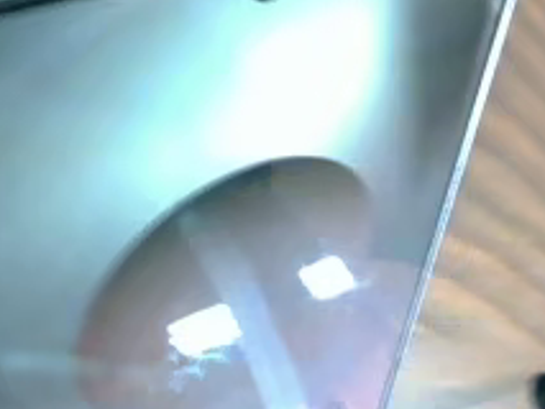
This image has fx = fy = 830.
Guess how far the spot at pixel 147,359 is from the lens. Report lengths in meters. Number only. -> 0.108
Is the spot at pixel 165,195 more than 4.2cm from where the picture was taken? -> Yes.
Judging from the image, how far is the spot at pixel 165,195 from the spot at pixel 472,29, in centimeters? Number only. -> 4.4
